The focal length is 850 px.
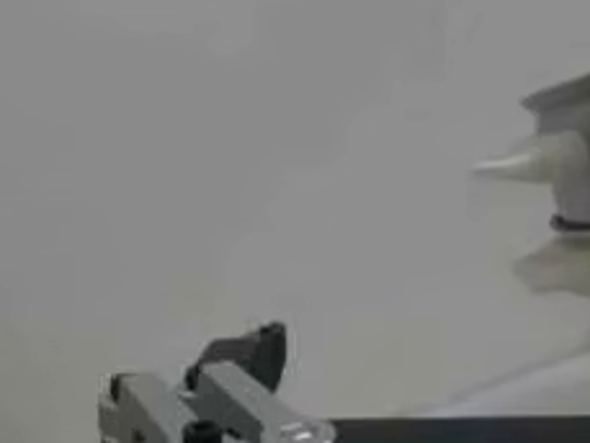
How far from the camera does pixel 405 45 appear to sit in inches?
26.86

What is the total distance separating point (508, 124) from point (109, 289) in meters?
0.35

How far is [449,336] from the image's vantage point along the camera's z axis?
71.6 centimetres

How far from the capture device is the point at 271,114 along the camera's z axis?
0.68 metres

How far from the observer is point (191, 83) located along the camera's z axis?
677 mm

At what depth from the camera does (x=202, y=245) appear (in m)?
0.69

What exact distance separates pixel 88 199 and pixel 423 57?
288 mm

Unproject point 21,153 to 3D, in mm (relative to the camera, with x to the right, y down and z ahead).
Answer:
(-205, -54, 677)

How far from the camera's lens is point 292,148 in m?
0.69

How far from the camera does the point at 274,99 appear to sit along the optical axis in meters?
0.68

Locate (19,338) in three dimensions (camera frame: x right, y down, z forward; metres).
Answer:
(-0.208, 0.087, 0.694)

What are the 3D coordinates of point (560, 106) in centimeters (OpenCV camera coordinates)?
(12.5, -5.4, 38.4)

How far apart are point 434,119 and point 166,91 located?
216 mm

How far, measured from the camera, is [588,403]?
24.02 inches

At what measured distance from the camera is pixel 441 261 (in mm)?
707

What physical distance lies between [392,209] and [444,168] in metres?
0.06

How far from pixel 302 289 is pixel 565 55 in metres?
0.30

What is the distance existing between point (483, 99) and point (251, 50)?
19.5cm
